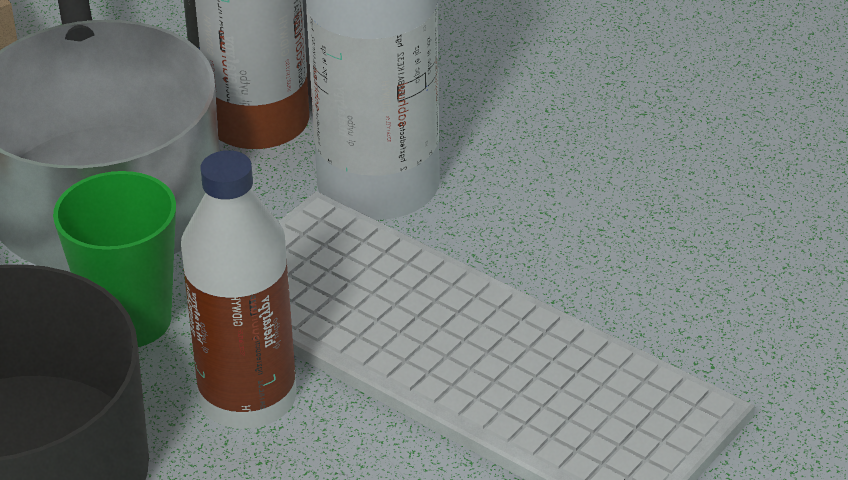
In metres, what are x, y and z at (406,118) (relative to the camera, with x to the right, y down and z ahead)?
(-0.012, -0.082, 1.477)

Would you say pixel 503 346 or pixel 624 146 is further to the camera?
pixel 624 146

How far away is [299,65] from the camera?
5.145ft

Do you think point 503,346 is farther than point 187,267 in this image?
Yes

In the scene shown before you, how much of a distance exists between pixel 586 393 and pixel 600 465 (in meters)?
0.060

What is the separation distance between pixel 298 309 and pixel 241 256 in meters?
0.152

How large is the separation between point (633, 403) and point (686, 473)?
6.4 cm

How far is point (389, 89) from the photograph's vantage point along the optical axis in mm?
1455

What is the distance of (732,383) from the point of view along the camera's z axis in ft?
4.586

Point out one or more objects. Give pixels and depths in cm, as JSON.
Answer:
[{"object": "pot", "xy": [98, 118], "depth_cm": 160.2}, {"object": "keyboard", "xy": [491, 359], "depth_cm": 139.4}]

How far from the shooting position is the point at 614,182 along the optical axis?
5.102ft

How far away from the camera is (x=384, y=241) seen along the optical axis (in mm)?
1484

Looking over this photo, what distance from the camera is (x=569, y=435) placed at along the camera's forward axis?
1341 mm

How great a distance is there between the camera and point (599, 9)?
1.720 metres

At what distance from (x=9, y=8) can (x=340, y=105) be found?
304mm

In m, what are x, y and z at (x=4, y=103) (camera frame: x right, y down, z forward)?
(-0.298, -0.097, 1.545)

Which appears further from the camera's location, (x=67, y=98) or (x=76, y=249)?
(x=67, y=98)

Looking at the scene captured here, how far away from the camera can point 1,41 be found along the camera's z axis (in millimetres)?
1632
